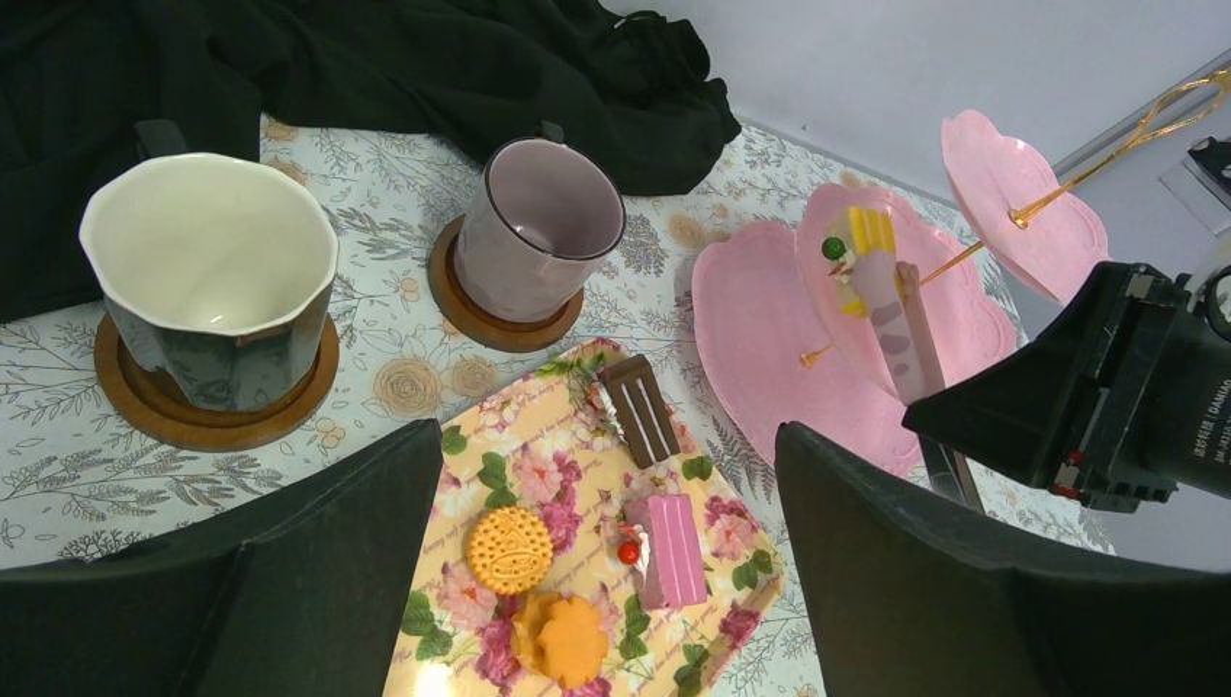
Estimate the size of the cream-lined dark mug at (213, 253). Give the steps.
Real span ~ 9.1 cm
Edge pixels: (162, 369), (255, 162)
Span in pixels = sqrt((255 - 162)**2 + (369 - 162)**2) = 227 px
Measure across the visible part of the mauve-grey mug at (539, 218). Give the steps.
Real span ~ 11.4 cm
Edge pixels: (468, 293), (593, 163)
Span in pixels = sqrt((593 - 468)**2 + (293 - 163)**2) = 180 px
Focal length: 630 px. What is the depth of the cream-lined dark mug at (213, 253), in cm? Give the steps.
Depth = focal length * real span / span in pixels = 630 * 9.1 / 227 = 25.3 cm
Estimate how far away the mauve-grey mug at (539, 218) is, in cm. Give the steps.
Depth = focal length * real span / span in pixels = 630 * 11.4 / 180 = 39.9 cm
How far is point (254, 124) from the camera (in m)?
0.37
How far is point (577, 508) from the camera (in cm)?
38.3
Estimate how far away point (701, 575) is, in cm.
37.3
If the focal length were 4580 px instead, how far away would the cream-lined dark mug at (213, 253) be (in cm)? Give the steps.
Depth = focal length * real span / span in pixels = 4580 * 9.1 / 227 = 183.6 cm
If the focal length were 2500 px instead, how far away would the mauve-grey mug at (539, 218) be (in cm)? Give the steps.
Depth = focal length * real span / span in pixels = 2500 * 11.4 / 180 = 158.3 cm
